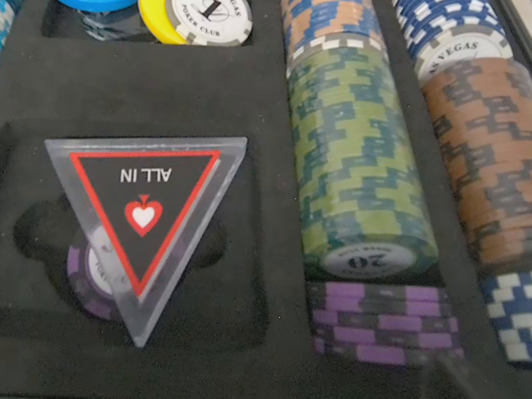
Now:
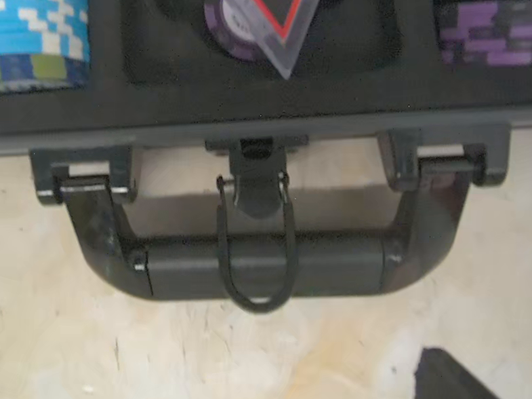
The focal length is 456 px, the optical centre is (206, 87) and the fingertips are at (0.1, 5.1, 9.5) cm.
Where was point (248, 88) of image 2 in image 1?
[85, 354]
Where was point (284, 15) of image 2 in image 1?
[144, 269]
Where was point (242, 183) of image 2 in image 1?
out of view
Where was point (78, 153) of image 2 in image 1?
out of view
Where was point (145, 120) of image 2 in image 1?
out of view
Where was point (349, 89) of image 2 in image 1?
[207, 372]
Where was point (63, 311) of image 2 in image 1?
out of view
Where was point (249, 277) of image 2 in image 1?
out of view
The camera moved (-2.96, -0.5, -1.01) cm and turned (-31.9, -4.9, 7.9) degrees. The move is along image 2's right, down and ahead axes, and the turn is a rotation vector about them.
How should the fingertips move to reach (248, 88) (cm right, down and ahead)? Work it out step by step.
Same point in image 1: (85, 354)
Lens distortion: small
With the camera's turn undone = (85, 354) rotated by (31.9, 4.9, -7.9) degrees = (156, 83)
Parallax in x = 156 - 248 = -92 px
Pixels from centre = 156 - 206 = -50 px
Depth = (focal length * move right - pixels from centre * move ahead) / parallax = (456 * (-2.96) - (-50) * (-1.01)) / (-92) = (-1349.76 - 50.5) / (-92) = -1400.26 / (-92) = 15.2 cm
Right of the camera = (x - centre x) * depth / focal length = (248 - 206) * 15.2 / 456 = 1.4 cm
Down from the camera = (y - centre y) * depth / focal length = (88 - 87) * 15.2 / 456 = 0.0 cm
From the fingertips = (right, down, depth) - fingertips = (1.4, 0.0, 15.2) - (0.1, 5.1, 9.5) = (1.3, -5.1, 5.7) cm
Would the fingertips close on that exact spot? no
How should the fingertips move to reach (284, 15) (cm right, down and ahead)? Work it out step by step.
Same point in image 1: (144, 269)
Lens distortion: small
With the camera's turn undone = (144, 269) rotated by (31.9, 4.9, -7.9) degrees = (193, 9)
Parallax in x = 193 - 284 = -91 px
Pixels from centre = 193 - 206 = -13 px
Depth = (focal length * move right - pixels from centre * move ahead) / parallax = (456 * (-2.96) - (-13) * (-1.01)) / (-91) = (-1349.76 - 13.13) / (-91) = -1362.89 / (-91) = 15.0 cm
Right of the camera ≈ 2.6 cm
Down from the camera ≈ -2.2 cm
From the fingertips = (right, down, depth) - fingertips = (2.6, -2.2, 15.0) - (0.1, 5.1, 9.5) = (2.5, -7.3, 5.5) cm
Would the fingertips close on that exact spot? no
